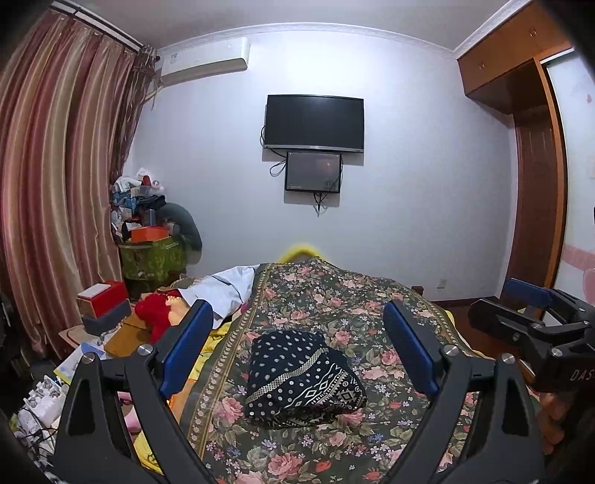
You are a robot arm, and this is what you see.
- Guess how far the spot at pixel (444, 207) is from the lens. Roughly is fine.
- 1.6 m.
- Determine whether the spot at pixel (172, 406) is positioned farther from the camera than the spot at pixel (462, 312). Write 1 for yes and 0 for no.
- 0
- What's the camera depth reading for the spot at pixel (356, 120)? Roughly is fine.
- 1.5 m.
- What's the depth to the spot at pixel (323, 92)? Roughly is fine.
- 1.5 m.
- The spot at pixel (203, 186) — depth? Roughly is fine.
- 1.7 m.
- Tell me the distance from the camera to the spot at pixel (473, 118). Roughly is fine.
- 1.5 m.
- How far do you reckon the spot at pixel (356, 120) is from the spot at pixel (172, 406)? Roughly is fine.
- 1.8 m.
